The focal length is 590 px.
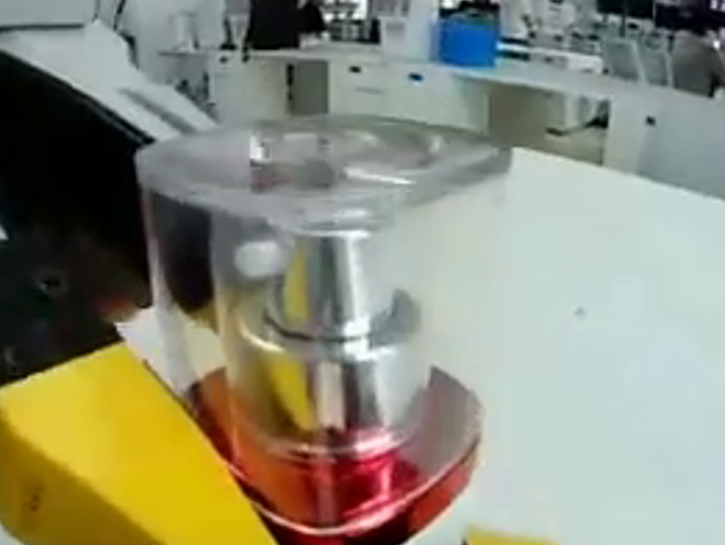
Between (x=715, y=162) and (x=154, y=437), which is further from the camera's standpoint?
(x=715, y=162)

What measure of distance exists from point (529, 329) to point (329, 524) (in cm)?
41.5

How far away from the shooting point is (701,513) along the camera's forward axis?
0.893ft

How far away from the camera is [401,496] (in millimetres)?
75

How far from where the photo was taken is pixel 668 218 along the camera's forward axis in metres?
0.75

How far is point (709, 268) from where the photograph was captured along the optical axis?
58.9cm

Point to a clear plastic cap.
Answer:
[315, 424]

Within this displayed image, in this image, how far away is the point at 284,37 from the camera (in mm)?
3510

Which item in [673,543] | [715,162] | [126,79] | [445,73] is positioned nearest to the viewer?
[126,79]

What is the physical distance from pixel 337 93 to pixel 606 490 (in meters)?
2.98

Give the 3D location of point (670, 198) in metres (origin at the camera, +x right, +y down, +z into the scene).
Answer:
(0.494, -0.118, 0.839)

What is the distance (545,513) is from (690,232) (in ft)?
1.87

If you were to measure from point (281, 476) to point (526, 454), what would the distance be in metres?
0.29

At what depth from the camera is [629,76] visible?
3113mm

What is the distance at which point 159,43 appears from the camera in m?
4.01

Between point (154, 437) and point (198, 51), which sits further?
point (198, 51)

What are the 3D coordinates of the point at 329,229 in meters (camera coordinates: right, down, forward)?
(-0.003, -0.004, 0.059)

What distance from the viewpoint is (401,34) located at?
2.85 m
